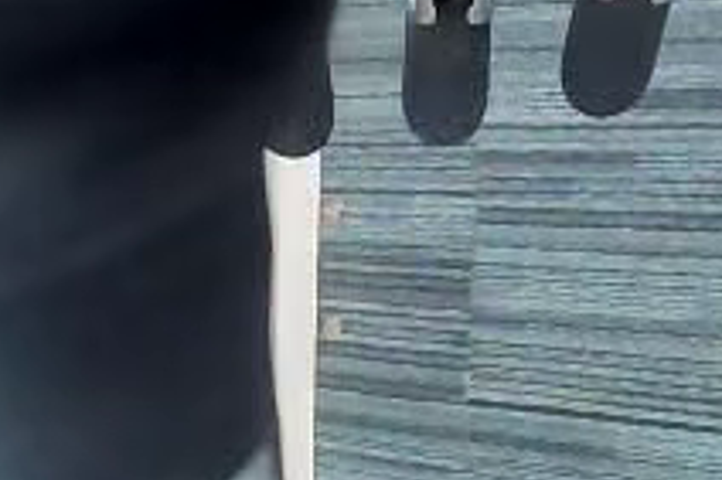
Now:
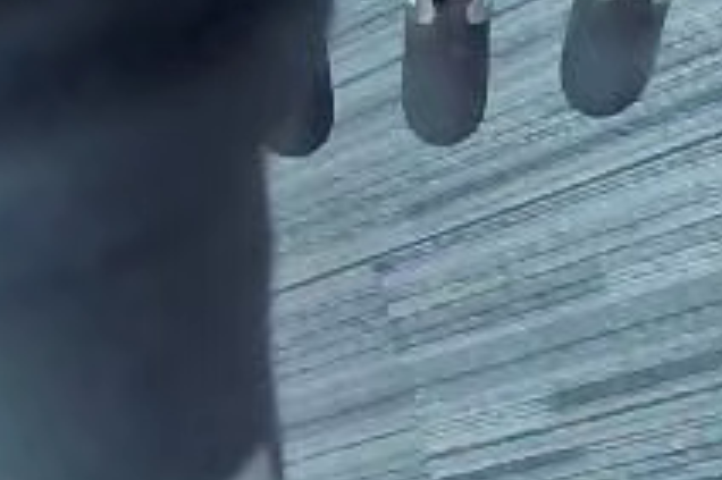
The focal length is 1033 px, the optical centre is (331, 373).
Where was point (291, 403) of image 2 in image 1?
[361, 40]
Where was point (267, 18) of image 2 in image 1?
on the gripper
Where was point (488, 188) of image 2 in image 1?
out of view
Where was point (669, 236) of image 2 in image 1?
out of view
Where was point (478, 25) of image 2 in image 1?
on the gripper
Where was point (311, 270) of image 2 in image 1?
out of view
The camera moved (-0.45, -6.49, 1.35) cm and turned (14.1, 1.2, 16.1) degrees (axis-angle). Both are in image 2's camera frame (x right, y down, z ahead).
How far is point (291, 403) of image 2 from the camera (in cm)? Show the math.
Match in image 1: (361, 40)
Lens distortion: small
With the camera's turn undone = (361, 40) rotated by (-14.1, -1.2, -16.1) degrees = (284, 309)
Shift in y = 309 − 403 = -94 px
Pixels from centre = 309 − 373 = -64 px
Depth = (focal length × move down − pixels from centre × move ahead) / shift = (1033 × (-6.49) − (-64) × 1.35) / (-94) = (-6704.17 − (-86.4)) / (-94) = -6617.77 / (-94) = 70.4 cm
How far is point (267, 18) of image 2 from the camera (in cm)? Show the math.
Match in image 1: it moves with the camera, so can't triangulate
Depth ≈ 6.0 cm
